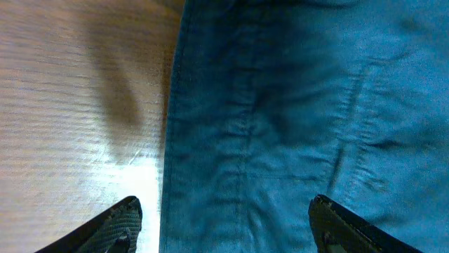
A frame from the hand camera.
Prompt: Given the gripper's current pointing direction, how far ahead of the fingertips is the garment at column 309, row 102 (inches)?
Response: 2.4 in.

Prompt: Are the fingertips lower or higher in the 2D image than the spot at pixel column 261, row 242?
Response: Higher.

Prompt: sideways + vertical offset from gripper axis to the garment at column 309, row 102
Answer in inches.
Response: Right: 2.0 in / up: 0.9 in.

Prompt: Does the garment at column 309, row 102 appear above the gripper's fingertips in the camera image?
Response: Yes.

